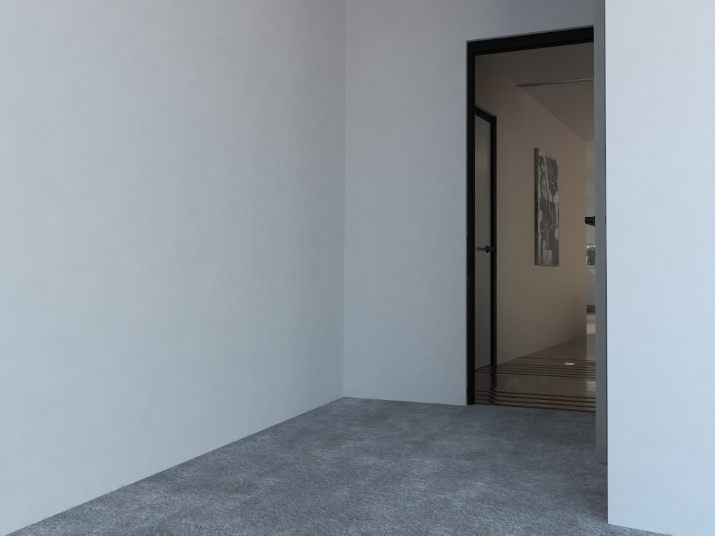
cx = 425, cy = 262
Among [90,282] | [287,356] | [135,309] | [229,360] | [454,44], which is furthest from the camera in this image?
[454,44]

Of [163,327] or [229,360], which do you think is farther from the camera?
[229,360]

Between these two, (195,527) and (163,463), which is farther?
(163,463)

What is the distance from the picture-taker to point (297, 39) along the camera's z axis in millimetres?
3243

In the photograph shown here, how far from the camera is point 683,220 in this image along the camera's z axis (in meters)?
1.74

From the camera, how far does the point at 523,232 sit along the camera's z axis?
5.77 meters

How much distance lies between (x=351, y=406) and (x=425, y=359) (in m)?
0.50

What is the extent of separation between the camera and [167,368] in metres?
2.32

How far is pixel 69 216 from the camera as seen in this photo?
1920mm

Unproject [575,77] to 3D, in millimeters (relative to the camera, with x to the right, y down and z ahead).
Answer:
(1335, -1630, 5438)

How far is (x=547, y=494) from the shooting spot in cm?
205

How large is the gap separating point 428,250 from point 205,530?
2107mm

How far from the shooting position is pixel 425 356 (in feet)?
11.7

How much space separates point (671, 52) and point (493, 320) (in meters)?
3.57

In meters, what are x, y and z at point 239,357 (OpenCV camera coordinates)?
(-0.83, 0.43, 2.75)

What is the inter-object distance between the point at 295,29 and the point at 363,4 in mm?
708

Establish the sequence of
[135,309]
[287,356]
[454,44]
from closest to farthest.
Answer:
1. [135,309]
2. [287,356]
3. [454,44]

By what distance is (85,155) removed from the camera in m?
1.98

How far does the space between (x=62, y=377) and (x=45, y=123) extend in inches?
30.5

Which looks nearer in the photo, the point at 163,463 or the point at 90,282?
the point at 90,282

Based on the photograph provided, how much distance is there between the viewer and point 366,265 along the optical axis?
12.2 ft

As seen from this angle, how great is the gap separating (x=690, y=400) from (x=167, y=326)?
1.82m

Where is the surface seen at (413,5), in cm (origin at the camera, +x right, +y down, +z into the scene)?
(-7, -152, 365)
